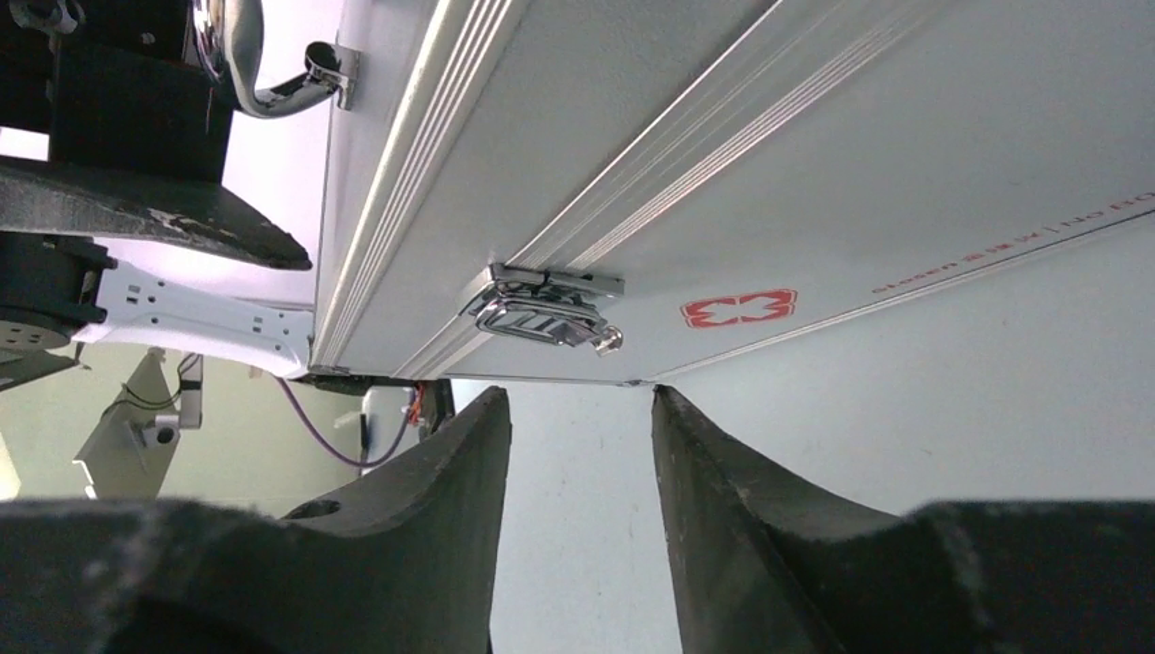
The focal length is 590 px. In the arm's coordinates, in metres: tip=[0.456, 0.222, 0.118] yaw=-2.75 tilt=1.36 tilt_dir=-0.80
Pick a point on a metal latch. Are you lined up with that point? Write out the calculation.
Metal latch: pixel (531, 305)
Where the gripper would land if it went straight down: (843, 418)
Offset right in the picture ~ 0.009 m (measured parallel to the ground, though from here the point appears left of the landing spot)
Offset up in the picture ~ 0.019 m
Picture right, in the arm's axes = (cos(yaw), sin(yaw)) = (cos(-2.75), sin(-2.75)) = (-0.924, -0.382)
Picture up, in the arm's axes = (-sin(yaw), cos(yaw)) = (0.382, -0.924)
Move = offset right * picture right + offset up * picture up = 0.009 * (-0.924, -0.382) + 0.019 * (0.382, -0.924) = (-0.001, -0.021) m
Goal = tip + move = (0.456, 0.222) + (-0.001, -0.021) = (0.455, 0.201) m
Distance to move = sqrt((-0.001)**2 + (-0.021)**2) = 0.021 m
Lined up (within 0.02 m)? 0.021 >= 0.02, so no
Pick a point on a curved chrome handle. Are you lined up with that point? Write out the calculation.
Curved chrome handle: pixel (239, 48)
Where the gripper would land if it went straight down: (843, 418)
Offset right in the picture ~ -0.007 m
Offset up in the picture ~ 0.074 m
Picture right, in the arm's axes = (cos(yaw), sin(yaw)) = (cos(-2.75), sin(-2.75)) = (-0.924, -0.382)
Picture up, in the arm's axes = (-sin(yaw), cos(yaw)) = (0.382, -0.924)
Move = offset right * picture right + offset up * picture up = -0.007 * (-0.924, -0.382) + 0.074 * (0.382, -0.924) = (0.035, -0.066) m
Goal = tip + move = (0.456, 0.222) + (0.035, -0.066) = (0.491, 0.156) m
Distance to move = sqrt(0.035**2 + (-0.066)**2) = 0.075 m
Lined up (within 0.02 m)? 0.075 >= 0.02, so no
